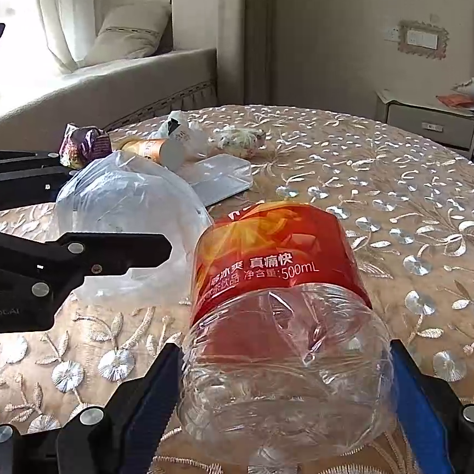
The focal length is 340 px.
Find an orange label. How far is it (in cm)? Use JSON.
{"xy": [282, 244], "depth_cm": 12.4}
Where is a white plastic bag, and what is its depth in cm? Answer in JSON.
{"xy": [124, 192], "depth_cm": 14.5}
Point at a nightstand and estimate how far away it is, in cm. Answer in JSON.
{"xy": [450, 128], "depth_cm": 134.3}
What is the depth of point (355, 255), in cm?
27.6
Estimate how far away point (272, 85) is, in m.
1.562
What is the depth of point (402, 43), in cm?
141.3
